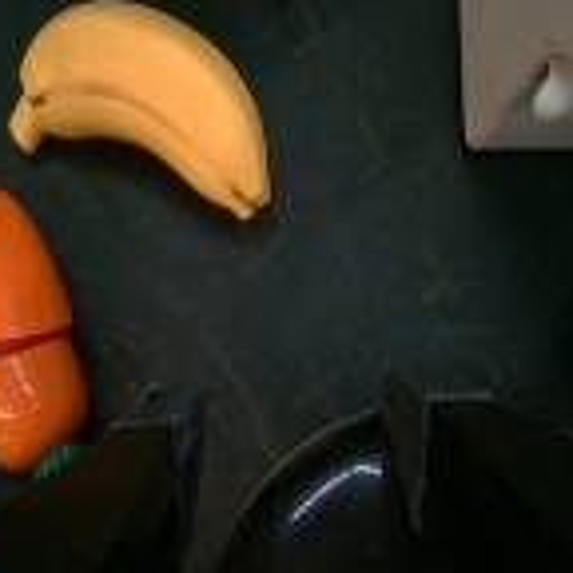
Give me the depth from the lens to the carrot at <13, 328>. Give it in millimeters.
193 mm.
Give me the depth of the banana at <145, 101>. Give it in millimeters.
206 mm.
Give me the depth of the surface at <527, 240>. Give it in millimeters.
231 mm.
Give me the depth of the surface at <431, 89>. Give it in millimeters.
236 mm.
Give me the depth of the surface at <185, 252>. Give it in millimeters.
228 mm.
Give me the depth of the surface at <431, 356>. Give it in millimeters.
226 mm.
